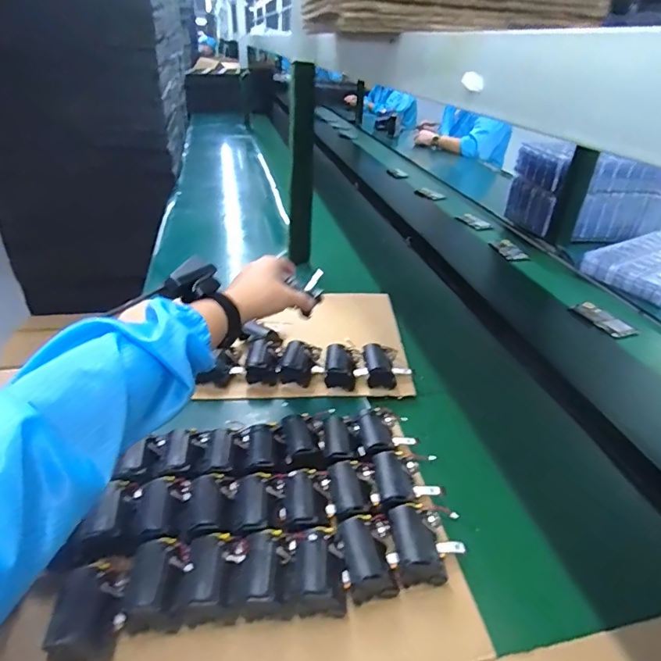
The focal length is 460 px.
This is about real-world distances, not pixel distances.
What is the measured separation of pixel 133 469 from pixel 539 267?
3.295ft

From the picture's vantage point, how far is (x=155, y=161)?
1747mm

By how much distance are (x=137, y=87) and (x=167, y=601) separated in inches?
62.41

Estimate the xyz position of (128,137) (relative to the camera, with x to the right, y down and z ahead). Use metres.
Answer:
(-0.723, -0.692, 1.630)

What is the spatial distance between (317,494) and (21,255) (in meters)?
1.697

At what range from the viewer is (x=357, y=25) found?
1.395 feet

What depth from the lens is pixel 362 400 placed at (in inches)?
26.52

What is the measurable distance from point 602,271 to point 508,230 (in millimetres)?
349

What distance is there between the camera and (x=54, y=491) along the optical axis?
305mm

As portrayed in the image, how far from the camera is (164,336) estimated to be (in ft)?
1.285

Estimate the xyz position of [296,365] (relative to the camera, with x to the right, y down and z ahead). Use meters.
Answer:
(-0.050, 0.051, 0.674)

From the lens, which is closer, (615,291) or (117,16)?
(615,291)

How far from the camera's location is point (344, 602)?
0.409 meters

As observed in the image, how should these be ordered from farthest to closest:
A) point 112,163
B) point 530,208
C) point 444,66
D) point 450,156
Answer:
point 450,156, point 112,163, point 530,208, point 444,66

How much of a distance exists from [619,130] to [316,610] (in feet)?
1.369

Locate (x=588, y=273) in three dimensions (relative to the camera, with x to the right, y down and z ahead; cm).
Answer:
(60.0, -13.2, 105.8)

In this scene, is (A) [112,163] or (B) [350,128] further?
(B) [350,128]

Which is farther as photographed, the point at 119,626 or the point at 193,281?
the point at 193,281

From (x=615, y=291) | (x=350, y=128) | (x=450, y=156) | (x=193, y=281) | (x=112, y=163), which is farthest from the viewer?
(x=350, y=128)

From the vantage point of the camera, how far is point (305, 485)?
49.2 cm

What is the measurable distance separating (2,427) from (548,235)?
123.7cm

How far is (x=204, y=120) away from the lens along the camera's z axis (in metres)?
2.625

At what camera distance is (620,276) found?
101.0cm
